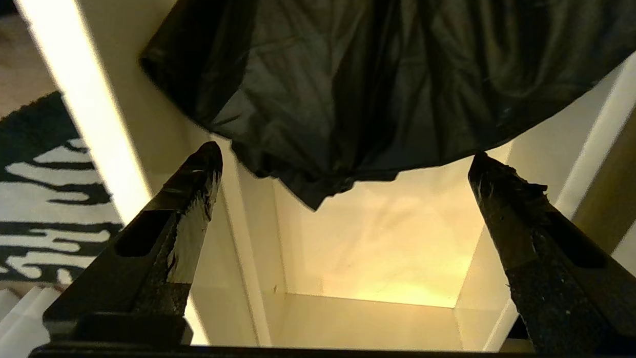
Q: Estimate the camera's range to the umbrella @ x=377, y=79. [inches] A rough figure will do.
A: It's 6 in away.
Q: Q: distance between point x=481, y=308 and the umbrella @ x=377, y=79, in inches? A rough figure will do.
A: It's about 9 in.
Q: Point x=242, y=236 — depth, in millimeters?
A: Approximately 235 mm.
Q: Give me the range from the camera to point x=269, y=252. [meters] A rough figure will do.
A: Maybe 0.29 m.
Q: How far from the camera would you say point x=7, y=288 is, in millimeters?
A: It's 910 mm away.
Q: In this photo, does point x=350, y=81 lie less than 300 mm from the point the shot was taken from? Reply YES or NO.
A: YES
